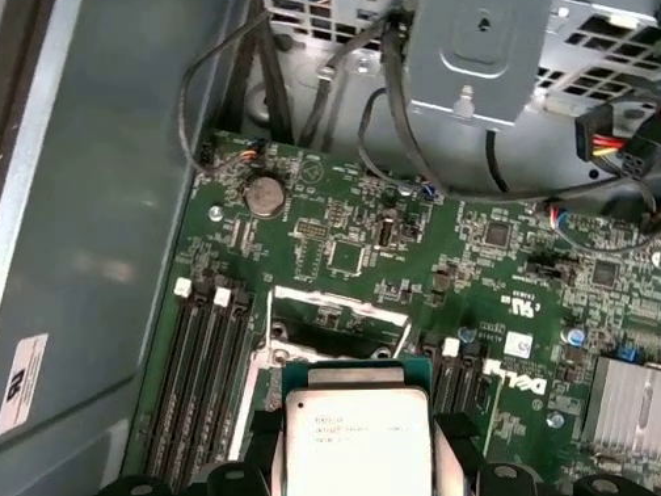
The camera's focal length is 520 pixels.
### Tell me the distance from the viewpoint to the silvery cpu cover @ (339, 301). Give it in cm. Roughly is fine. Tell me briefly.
That's 27 centimeters.

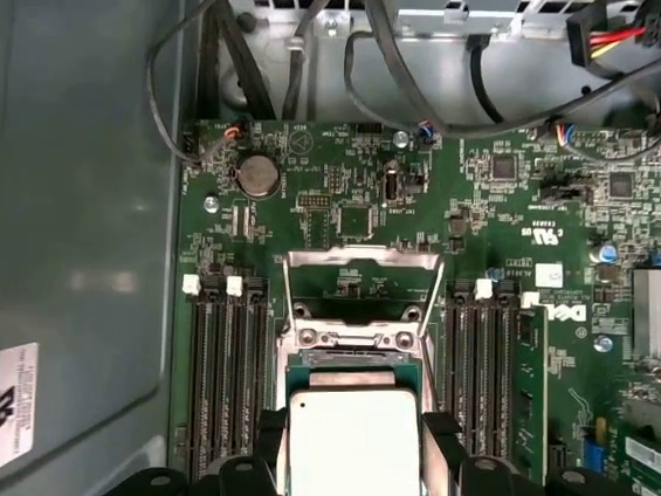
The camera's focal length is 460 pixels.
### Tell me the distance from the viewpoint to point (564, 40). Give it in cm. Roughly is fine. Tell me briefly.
That's 25 centimeters.

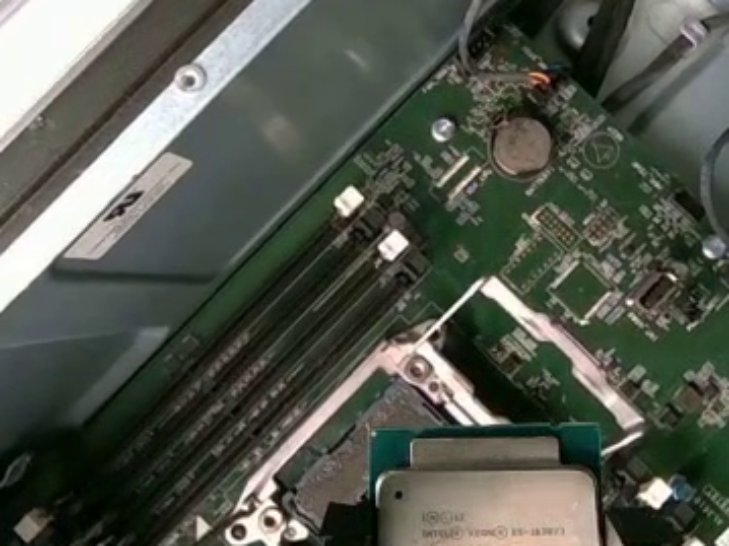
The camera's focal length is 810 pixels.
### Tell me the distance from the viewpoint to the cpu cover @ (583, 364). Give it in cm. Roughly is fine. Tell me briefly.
That's 27 centimeters.

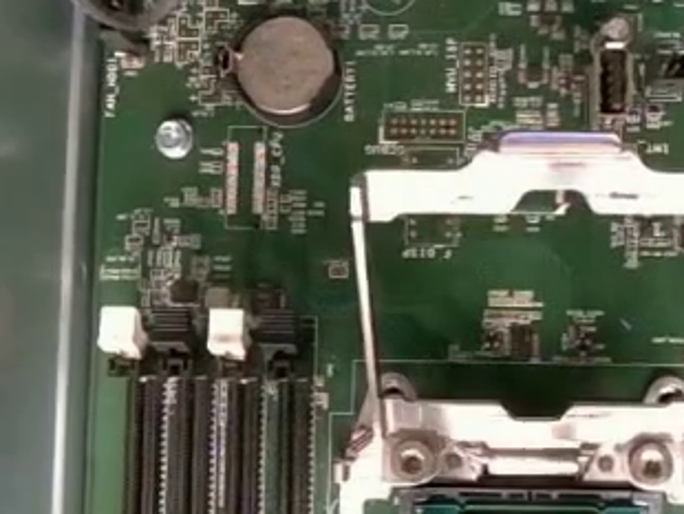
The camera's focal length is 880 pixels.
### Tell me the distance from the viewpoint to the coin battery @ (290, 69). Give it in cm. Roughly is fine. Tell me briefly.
That's 18 centimeters.

